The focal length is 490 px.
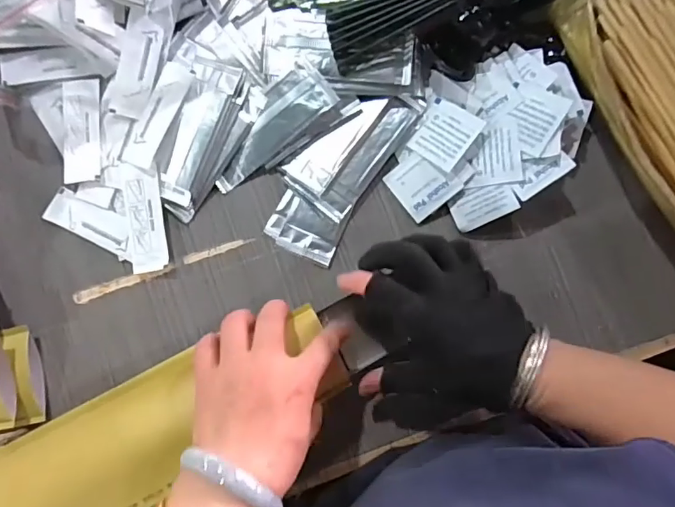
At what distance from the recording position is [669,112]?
37.4 cm

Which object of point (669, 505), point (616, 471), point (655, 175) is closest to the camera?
point (669, 505)

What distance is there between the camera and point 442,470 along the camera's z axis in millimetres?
287

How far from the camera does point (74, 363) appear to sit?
0.402m

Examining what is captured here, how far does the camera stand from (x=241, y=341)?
326 millimetres

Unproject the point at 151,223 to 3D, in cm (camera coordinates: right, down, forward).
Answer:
(-15.4, -2.5, 40.5)

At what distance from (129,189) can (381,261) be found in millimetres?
222

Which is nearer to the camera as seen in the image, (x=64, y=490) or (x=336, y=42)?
(x=64, y=490)

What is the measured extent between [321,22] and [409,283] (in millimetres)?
231

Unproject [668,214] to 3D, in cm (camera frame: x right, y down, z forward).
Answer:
(26.3, -3.1, 38.9)

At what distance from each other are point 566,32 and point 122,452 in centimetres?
47.7

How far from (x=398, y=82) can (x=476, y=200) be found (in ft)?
0.383

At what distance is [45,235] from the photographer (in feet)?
1.344

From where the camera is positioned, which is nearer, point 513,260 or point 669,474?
point 669,474

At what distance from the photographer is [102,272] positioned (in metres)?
0.409

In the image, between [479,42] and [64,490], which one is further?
[479,42]

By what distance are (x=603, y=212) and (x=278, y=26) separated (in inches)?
12.45

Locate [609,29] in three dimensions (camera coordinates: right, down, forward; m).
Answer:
(0.213, -0.176, 0.384)

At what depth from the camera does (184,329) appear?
0.406m

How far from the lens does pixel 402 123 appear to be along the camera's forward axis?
41.6 centimetres

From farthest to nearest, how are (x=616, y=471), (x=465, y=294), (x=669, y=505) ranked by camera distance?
(x=465, y=294), (x=616, y=471), (x=669, y=505)

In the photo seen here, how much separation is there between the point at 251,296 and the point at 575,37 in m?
0.341

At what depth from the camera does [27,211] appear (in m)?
0.413
